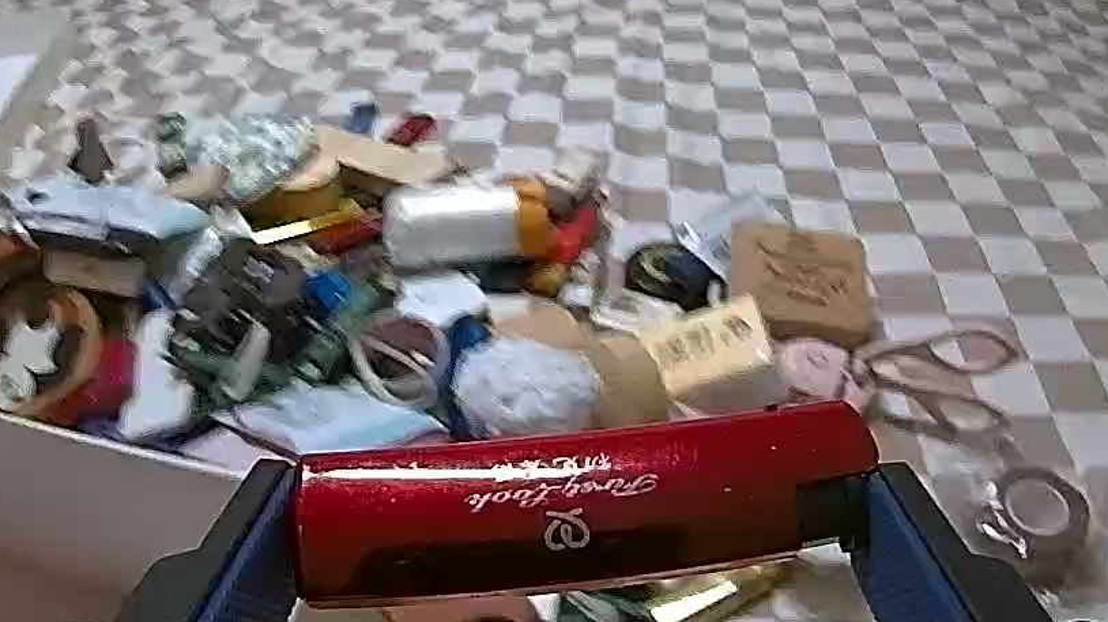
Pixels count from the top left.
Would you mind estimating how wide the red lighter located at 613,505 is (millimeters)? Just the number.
21
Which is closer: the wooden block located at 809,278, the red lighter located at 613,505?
red lighter
